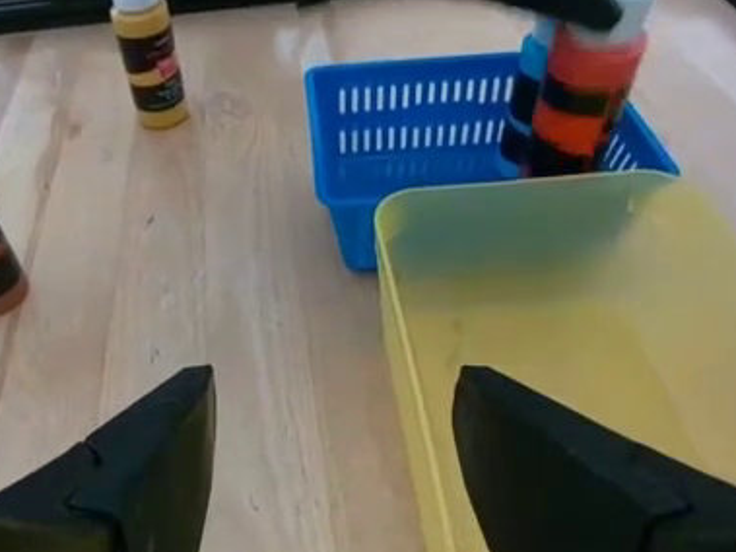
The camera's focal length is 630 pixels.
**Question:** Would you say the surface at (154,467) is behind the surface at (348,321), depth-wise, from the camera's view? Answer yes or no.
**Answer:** no

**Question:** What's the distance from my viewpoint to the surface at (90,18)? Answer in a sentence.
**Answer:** It's roughly 49.3 centimeters from the lens.

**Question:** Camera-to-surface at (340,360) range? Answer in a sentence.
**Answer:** That's 28.4 centimeters.

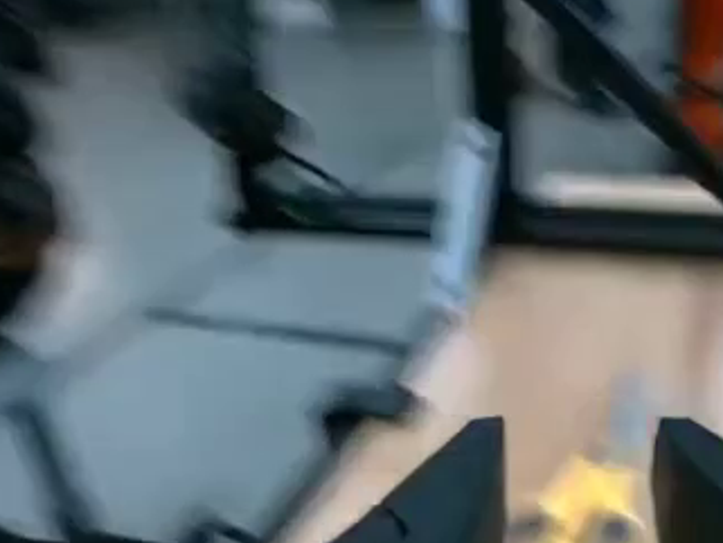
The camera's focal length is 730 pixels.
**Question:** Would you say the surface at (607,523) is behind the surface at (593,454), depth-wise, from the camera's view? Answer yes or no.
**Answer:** no

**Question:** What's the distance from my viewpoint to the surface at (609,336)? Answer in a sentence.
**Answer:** It's roughly 46.1 centimeters from the lens.

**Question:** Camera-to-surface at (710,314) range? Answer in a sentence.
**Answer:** That's 46.5 centimeters.

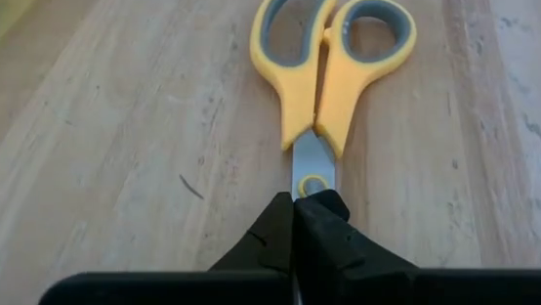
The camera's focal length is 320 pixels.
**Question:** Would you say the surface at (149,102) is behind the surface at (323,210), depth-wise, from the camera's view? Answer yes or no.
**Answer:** yes

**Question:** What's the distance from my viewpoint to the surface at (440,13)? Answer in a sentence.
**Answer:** It's roughly 14.7 centimeters from the lens.

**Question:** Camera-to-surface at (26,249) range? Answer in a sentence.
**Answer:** That's 10.1 centimeters.

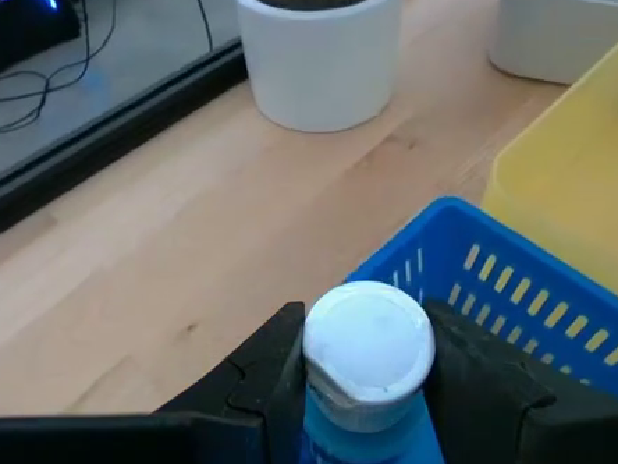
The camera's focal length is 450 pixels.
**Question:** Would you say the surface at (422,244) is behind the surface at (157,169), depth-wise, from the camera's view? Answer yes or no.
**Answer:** no

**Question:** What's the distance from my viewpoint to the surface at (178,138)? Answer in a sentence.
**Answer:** It's roughly 28.4 centimeters from the lens.

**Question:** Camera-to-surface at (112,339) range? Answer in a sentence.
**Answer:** That's 20.6 centimeters.

